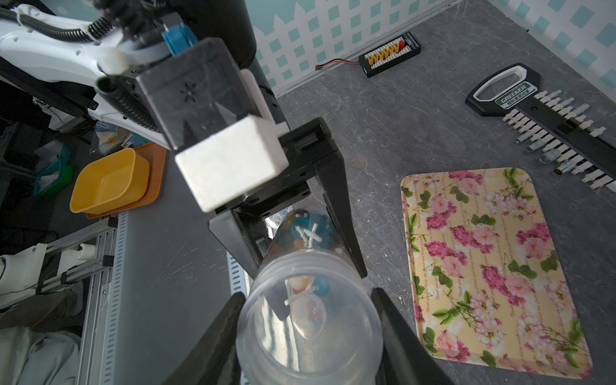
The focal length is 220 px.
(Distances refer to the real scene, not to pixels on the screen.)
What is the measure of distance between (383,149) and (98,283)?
864 millimetres

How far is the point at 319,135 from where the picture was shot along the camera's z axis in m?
0.15

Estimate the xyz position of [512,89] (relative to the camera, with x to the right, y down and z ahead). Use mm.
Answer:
(441, -190, 453)

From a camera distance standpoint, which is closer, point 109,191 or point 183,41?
point 183,41

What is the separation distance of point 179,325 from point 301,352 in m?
0.57

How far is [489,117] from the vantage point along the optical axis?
461 mm

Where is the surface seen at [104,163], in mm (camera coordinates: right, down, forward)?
(-672, -72, 727)

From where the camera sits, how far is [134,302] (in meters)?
0.57

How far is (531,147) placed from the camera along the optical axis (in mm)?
411

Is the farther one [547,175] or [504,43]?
[504,43]

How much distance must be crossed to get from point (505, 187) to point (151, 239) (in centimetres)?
85.9

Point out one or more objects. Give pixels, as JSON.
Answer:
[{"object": "socket rack", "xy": [567, 133]}]

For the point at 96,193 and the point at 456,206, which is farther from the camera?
the point at 96,193

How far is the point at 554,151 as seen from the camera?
394mm

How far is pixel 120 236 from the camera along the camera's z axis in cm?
66.2

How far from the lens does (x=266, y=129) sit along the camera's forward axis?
0.07 meters

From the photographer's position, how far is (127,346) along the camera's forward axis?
1.729 feet

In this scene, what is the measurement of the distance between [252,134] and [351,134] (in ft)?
1.68
